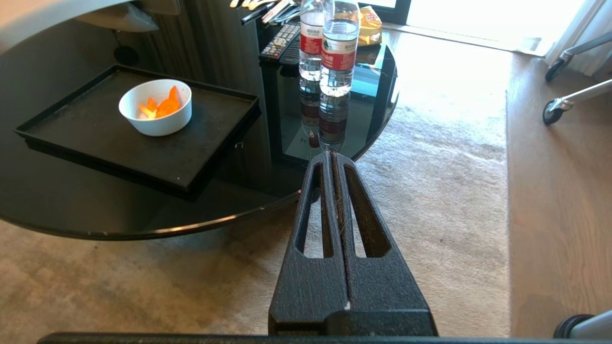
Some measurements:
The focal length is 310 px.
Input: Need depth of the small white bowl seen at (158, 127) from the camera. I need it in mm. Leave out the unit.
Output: 523
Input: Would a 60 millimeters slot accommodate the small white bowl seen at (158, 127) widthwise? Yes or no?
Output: no
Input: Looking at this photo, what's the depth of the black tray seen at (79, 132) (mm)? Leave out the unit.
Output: 552
